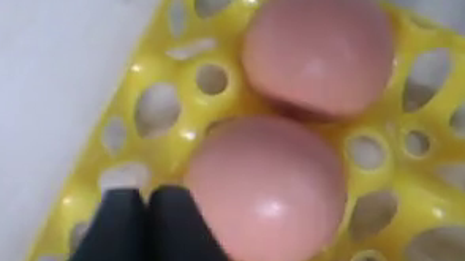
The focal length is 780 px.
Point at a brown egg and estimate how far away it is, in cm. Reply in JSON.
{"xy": [320, 48], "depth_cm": 20.4}
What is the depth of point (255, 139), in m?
0.204
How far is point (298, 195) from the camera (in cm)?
19.5
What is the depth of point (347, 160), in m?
0.213
